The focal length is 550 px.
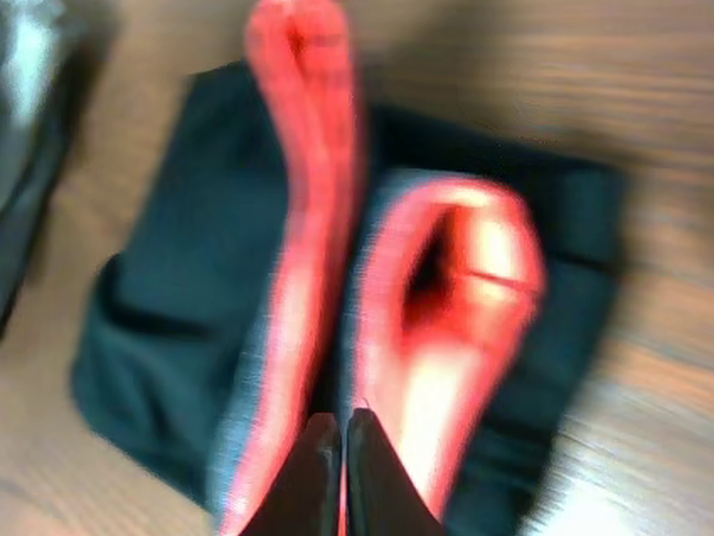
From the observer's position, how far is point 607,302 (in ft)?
0.607

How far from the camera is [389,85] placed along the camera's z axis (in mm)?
242

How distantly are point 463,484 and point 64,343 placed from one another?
28.3cm

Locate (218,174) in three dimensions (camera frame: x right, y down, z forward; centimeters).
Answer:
(-6.1, -4.1, 23.6)

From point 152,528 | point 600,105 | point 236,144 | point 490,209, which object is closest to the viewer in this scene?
point 490,209

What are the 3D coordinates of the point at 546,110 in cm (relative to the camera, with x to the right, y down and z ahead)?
(7.1, -5.9, 20.5)

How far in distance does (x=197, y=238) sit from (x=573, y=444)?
0.550 feet

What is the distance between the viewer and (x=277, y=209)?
0.220 meters

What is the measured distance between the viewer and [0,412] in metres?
0.386

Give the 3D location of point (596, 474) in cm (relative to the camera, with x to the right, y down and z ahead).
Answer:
(8.0, 6.9, 18.5)

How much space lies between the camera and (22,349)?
0.380 metres

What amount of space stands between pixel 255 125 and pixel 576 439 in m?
0.174

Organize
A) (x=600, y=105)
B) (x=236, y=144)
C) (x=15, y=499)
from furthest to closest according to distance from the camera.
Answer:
(x=15, y=499) > (x=236, y=144) > (x=600, y=105)

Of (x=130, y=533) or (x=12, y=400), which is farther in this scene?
(x=12, y=400)

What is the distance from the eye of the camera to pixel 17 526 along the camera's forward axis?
1.181 feet

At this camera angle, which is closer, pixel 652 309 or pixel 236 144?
pixel 652 309

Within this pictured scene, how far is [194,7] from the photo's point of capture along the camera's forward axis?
32.0 cm

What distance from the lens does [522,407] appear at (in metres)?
0.185

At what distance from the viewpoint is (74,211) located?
0.364 m

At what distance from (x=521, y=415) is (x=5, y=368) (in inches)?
14.64

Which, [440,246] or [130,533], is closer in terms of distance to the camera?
[440,246]

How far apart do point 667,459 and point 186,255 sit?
0.642ft

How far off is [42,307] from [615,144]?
1.193 ft
